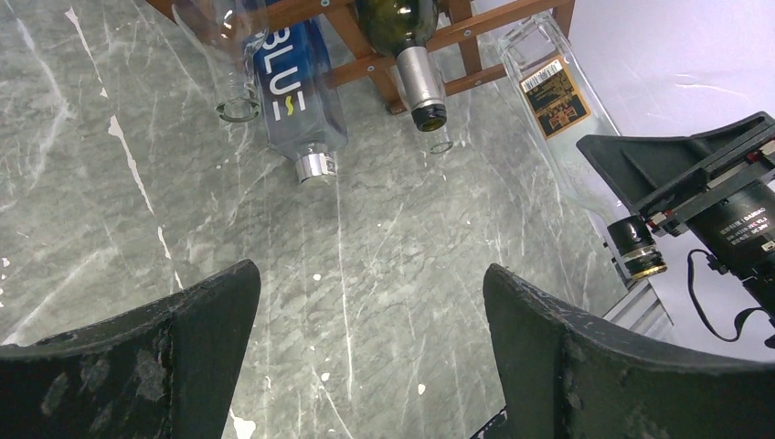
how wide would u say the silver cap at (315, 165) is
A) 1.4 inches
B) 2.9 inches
A) 1.4 inches

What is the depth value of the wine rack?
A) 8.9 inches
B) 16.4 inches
B) 16.4 inches

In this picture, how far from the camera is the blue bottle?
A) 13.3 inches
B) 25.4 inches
A) 13.3 inches

